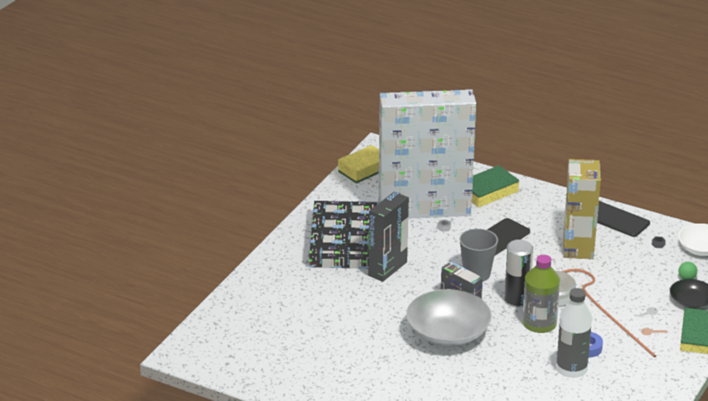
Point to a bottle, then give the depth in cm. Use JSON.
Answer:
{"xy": [541, 296], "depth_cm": 406.0}

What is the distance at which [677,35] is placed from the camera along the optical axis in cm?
640.3

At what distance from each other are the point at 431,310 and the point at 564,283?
281 mm

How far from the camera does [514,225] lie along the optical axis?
14.473 feet

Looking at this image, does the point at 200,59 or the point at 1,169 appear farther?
the point at 200,59

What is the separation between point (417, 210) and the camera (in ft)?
14.549

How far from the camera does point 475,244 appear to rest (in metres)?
4.271

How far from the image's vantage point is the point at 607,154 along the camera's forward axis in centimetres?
582.6

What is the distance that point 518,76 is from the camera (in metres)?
6.189

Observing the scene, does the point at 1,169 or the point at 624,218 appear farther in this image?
the point at 1,169

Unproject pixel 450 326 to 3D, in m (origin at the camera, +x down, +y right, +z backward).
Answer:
(0.250, 0.192, -4.120)

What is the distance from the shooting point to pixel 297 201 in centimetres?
562.0

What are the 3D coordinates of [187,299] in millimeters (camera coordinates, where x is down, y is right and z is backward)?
(251, -422, -5246)

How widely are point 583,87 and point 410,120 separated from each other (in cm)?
192.1

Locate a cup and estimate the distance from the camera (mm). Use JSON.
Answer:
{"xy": [478, 251], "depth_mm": 4196}

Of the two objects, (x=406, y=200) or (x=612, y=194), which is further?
(x=612, y=194)

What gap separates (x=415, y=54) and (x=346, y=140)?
1.761 ft

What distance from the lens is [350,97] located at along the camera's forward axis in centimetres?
608.3

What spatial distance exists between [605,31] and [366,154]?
2020 mm
